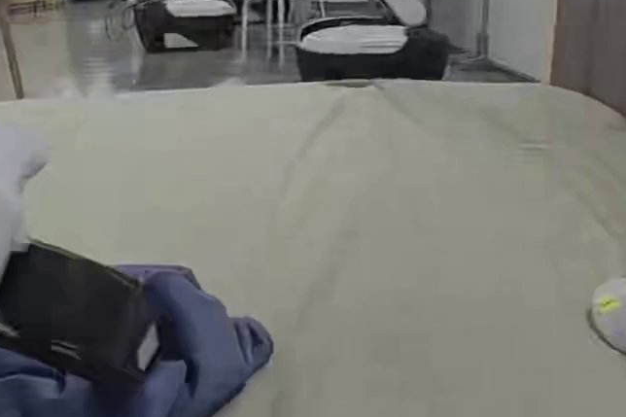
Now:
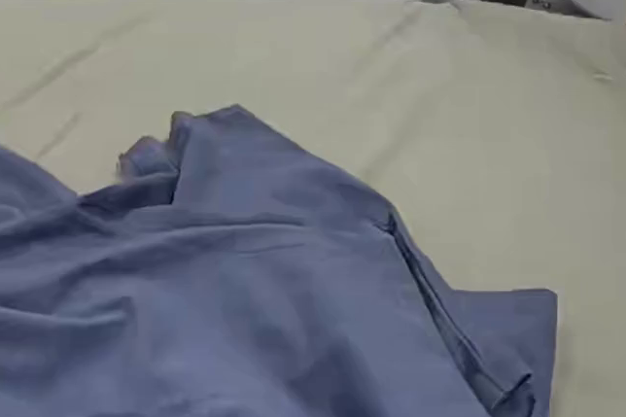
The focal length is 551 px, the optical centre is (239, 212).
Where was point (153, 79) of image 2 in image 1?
[92, 204]
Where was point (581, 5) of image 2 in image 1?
[500, 63]
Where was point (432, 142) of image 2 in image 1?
[374, 243]
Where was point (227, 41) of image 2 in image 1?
[159, 151]
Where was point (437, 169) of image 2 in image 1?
[384, 273]
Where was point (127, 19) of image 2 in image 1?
[56, 133]
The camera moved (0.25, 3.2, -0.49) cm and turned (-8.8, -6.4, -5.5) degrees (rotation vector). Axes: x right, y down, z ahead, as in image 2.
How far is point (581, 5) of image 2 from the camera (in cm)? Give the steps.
In image 1: (500, 63)
Lens distortion: too large to triangulate
Estimated depth ~ 259.7 cm
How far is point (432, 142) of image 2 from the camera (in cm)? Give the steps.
In image 1: (374, 243)
Lens distortion: too large to triangulate
Estimated depth ~ 47.2 cm
